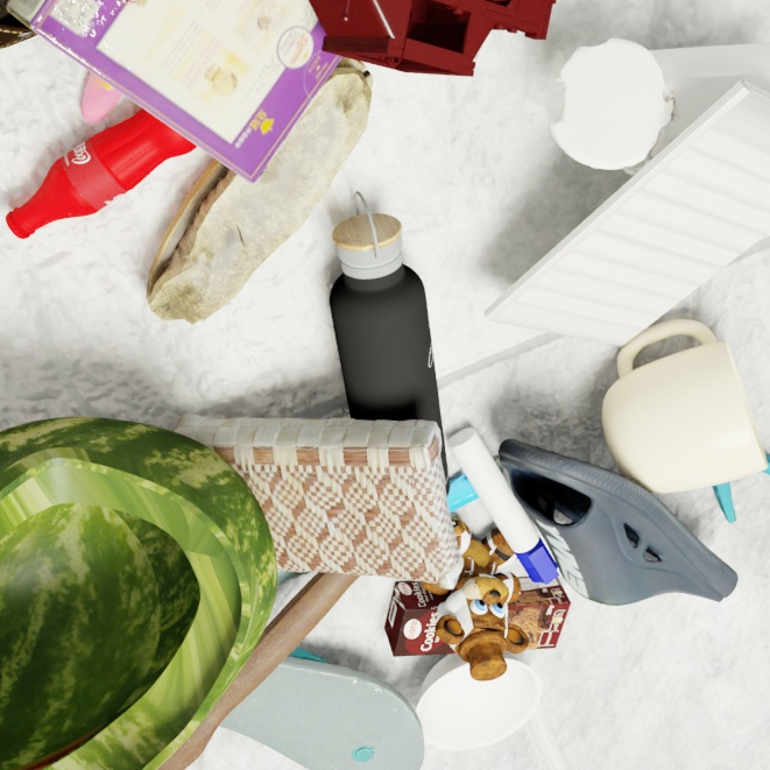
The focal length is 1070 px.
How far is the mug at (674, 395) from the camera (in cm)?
75.9
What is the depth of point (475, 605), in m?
0.770
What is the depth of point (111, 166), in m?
0.580
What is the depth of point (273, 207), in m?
0.602
